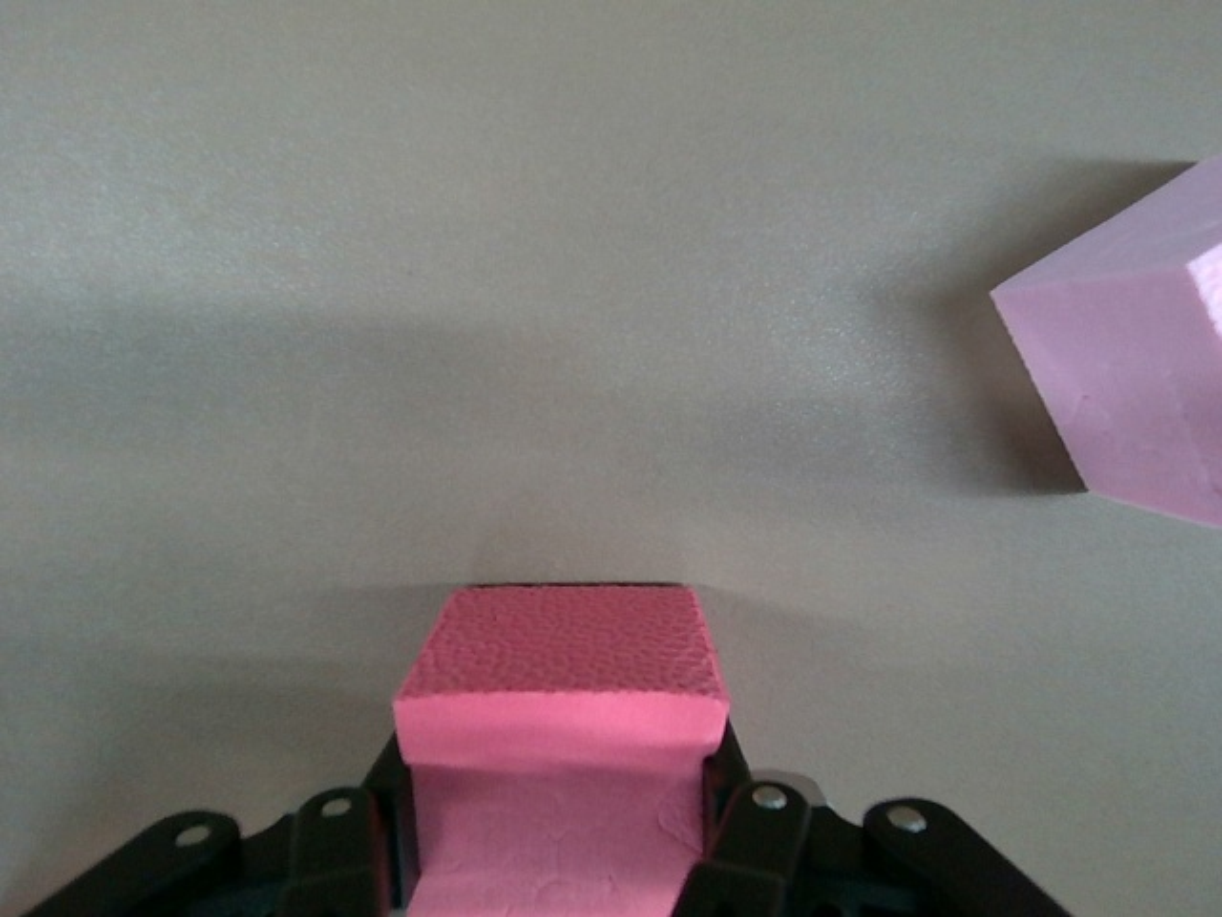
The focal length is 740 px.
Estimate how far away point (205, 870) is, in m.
0.100
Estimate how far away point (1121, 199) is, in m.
0.176
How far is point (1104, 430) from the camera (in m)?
0.165
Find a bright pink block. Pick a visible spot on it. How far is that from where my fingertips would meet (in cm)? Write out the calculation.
Where the fingertips would meet: at (566, 730), depth ≈ 16.4 cm
Bright pink block: at (562, 707), depth ≈ 12.6 cm
Ahead = object depth − fingertip depth = 12.6 − 16.4 = -3.8 cm
Right of the fingertips ≈ 0.2 cm
Down from the fingertips ≈ -1.8 cm
Distance = √(ahead² + right² + down²) = √((-3.8)² + 0.2² + (-1.8)²) = 4.2 cm
